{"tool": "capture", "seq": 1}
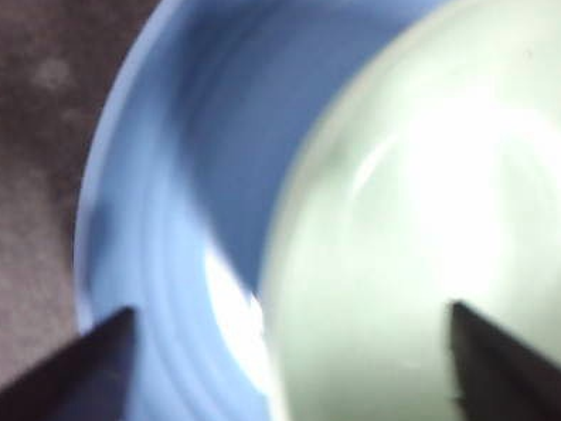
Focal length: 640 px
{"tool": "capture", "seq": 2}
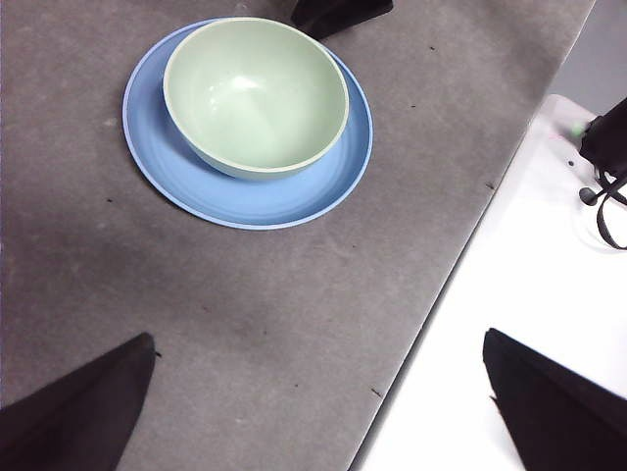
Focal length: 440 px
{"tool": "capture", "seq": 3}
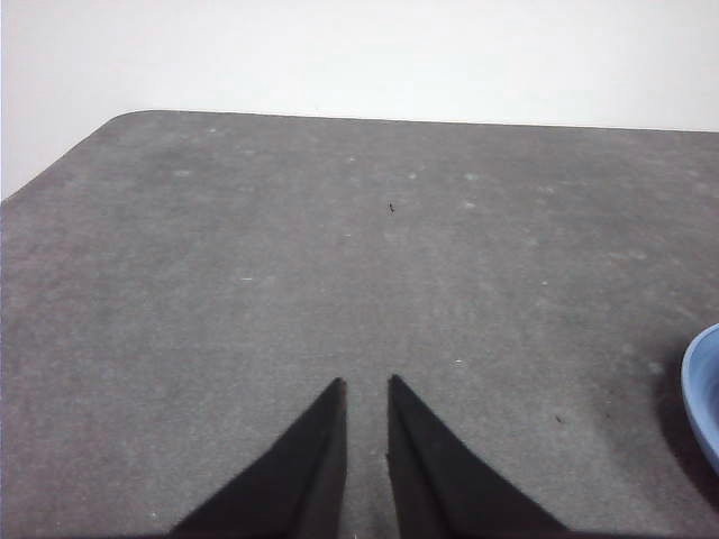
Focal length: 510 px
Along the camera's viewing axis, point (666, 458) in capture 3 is 0.255 m out.
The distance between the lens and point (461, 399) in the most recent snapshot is 0.282 m.
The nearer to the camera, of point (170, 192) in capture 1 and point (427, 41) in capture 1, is point (427, 41) in capture 1.
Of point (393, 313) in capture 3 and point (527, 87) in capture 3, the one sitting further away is point (527, 87) in capture 3.
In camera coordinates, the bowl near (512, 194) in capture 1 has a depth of 0.180 m.
